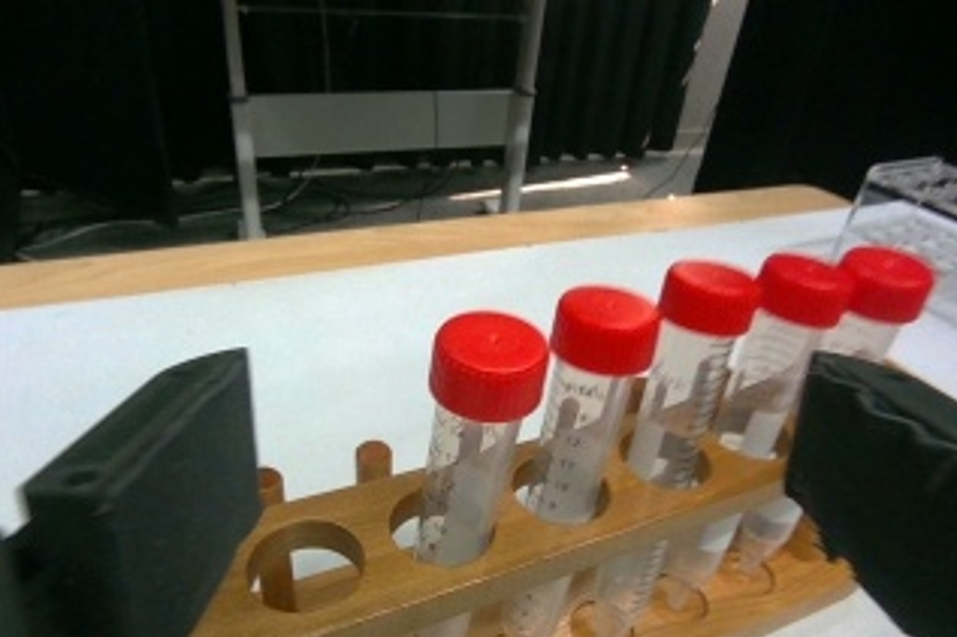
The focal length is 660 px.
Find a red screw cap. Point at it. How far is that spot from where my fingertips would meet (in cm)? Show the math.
Where the fingertips would meet: pixel (517, 407), depth ≈ 11.4 cm
Red screw cap: pixel (892, 273), depth ≈ 15.4 cm
Forward = object depth - fingertip depth = 15.4 - 11.4 = 4.0 cm
Right of the fingertips ≈ 9.2 cm
Down from the fingertips ≈ -2.9 cm
Total distance = √(forward² + right² + down²) = √(4.0² + 9.2² + (-2.9)²) = 10.4 cm
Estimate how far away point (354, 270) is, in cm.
41.1
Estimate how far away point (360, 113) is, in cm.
167.6
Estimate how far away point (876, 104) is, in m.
1.142
